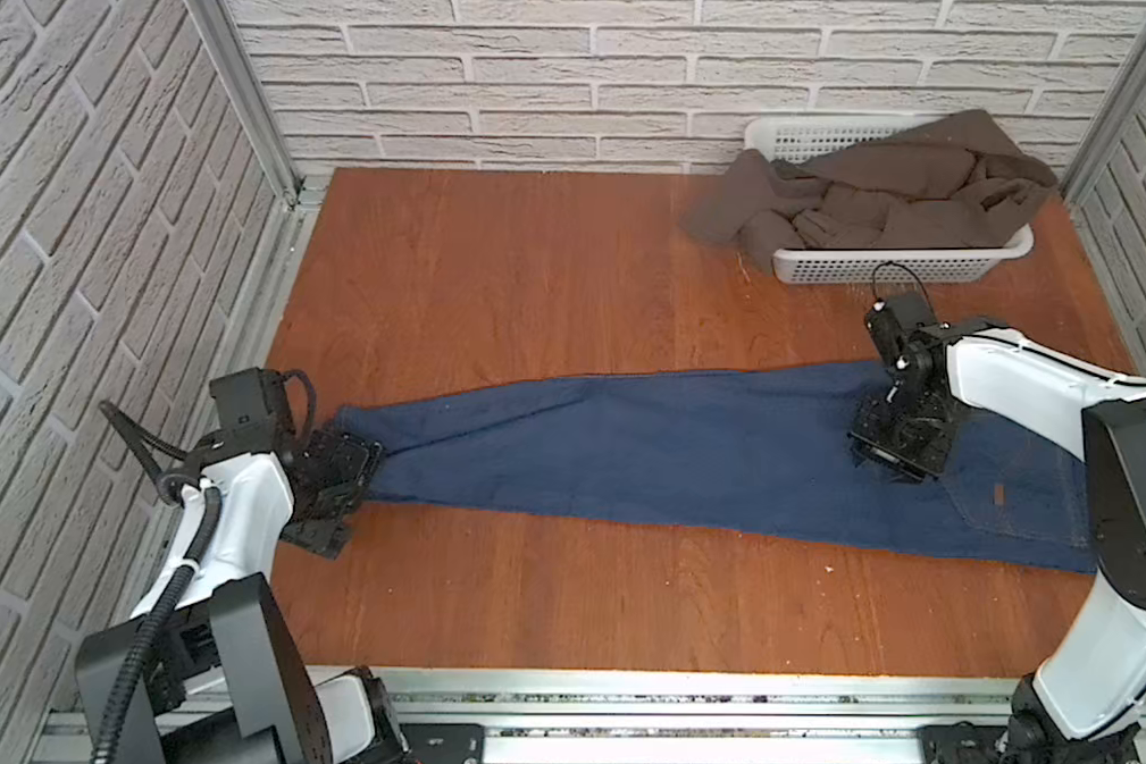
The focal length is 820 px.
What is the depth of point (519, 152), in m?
1.246
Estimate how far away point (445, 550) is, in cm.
89.2
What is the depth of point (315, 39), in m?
1.087
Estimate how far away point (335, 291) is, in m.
1.111
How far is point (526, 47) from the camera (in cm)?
110.9
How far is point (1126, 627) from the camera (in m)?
0.556
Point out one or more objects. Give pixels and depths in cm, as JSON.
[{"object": "white plastic laundry basket", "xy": [787, 140], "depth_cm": 120.3}, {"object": "brown trousers", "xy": [958, 176], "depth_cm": 115.1}]
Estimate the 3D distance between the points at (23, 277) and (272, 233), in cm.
50.3
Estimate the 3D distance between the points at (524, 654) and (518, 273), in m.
0.494
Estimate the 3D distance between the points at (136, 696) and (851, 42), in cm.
101.4
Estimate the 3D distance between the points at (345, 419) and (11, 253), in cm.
35.9
